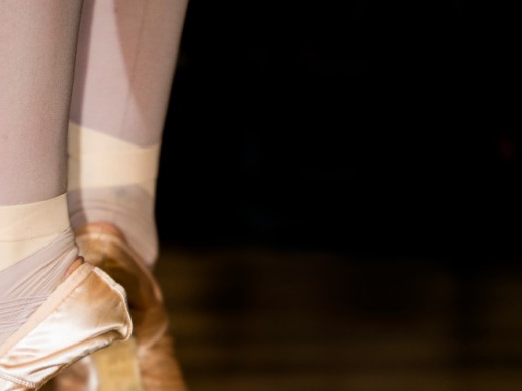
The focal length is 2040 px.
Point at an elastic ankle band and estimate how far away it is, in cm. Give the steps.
Position in the image: (108, 161)
Edge pixels: (67, 153), (158, 171)
Span in pixels = sqrt((158 - 67)^2 + (171 - 153)^2) = 93 px
True span ≈ 6.1 cm
Distance = focal length * true span / span in pixels = 2040 * 6.1 / 93 = 133.8 cm
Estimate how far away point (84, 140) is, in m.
1.340
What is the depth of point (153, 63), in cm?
133.6
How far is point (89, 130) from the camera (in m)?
1.339
